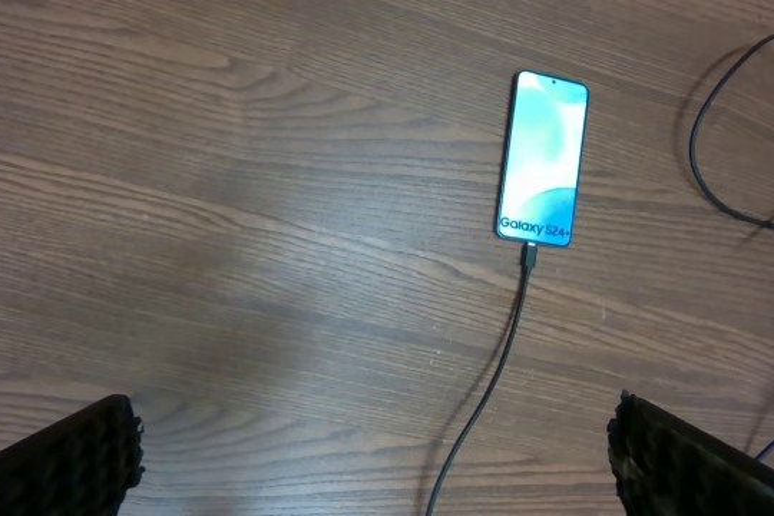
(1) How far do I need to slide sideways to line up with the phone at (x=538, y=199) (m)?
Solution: right 0.162 metres
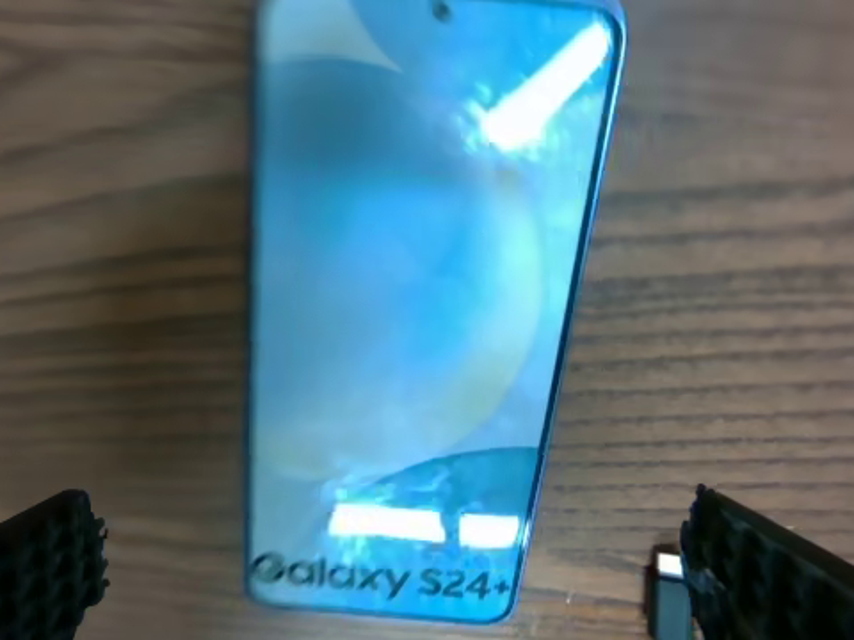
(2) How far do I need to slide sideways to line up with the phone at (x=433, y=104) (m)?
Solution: right 0.012 metres
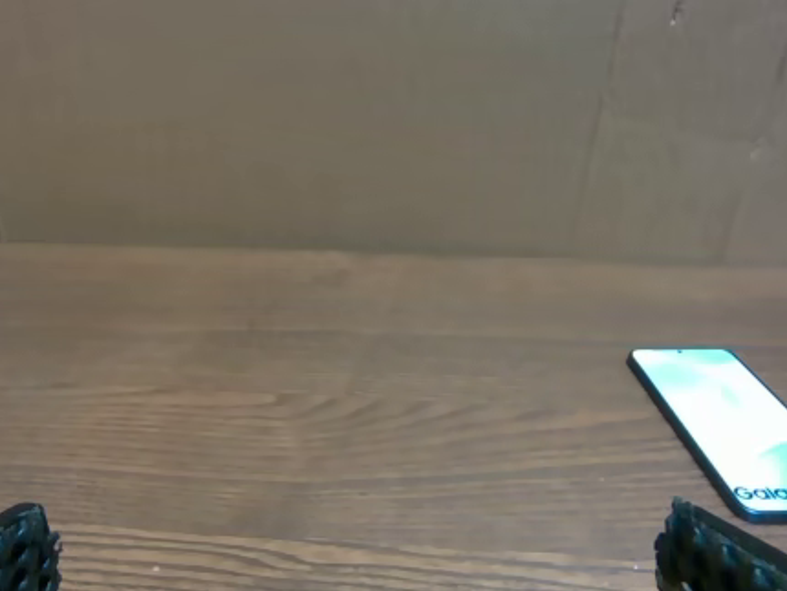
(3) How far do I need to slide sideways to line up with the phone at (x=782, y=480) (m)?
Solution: right 0.240 metres
